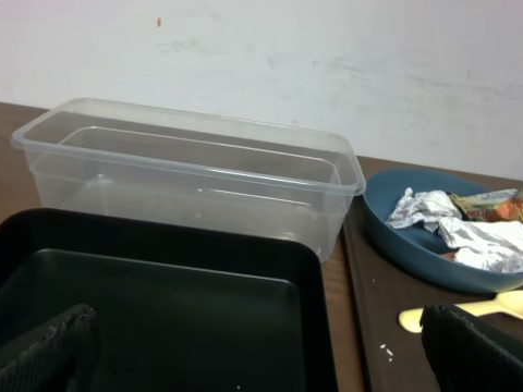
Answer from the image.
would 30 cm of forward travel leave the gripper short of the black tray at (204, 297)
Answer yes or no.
No
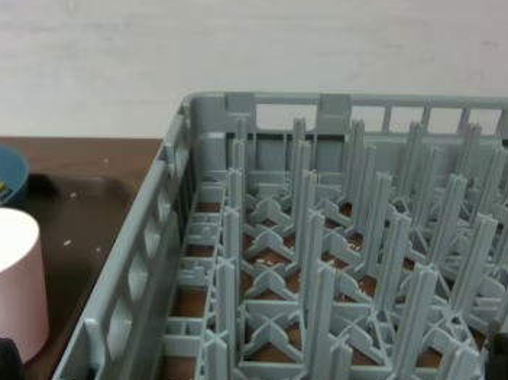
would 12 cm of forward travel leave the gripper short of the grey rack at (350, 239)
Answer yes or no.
Yes
